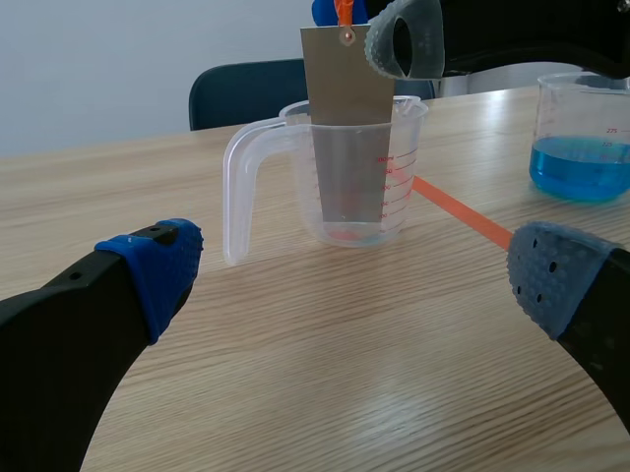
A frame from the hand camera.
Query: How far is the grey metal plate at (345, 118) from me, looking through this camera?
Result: 21.4 cm.
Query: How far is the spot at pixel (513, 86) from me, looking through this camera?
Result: 225.2 cm.
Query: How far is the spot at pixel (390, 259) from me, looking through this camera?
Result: 25.3 cm.
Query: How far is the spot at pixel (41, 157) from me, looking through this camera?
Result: 49.6 cm.
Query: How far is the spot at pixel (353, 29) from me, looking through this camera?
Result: 18.9 cm.
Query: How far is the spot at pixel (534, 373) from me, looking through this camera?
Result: 16.9 cm.
